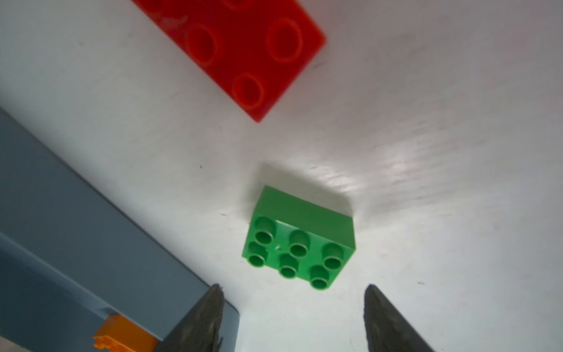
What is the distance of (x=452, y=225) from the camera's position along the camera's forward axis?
98mm

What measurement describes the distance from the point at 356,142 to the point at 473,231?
72 mm

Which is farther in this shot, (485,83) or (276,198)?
(276,198)

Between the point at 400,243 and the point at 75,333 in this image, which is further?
the point at 75,333

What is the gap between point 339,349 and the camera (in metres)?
0.179

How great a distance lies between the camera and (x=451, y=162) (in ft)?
0.273

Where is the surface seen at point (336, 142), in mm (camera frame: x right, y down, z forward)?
(24, -13, 89)

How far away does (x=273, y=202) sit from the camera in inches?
3.93

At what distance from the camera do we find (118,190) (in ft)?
0.430

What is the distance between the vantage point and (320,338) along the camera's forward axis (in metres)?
0.175

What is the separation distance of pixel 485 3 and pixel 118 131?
0.496ft

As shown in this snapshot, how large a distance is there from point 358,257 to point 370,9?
0.360ft

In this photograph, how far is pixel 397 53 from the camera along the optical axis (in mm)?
69

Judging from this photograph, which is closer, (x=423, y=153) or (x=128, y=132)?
(x=423, y=153)

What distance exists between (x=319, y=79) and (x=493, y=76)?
57 mm

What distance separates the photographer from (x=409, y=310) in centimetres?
13.6

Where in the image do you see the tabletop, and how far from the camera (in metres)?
(443,152), 0.082 metres

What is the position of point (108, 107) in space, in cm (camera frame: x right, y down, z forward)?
(-8.1, -3.0, 10.3)
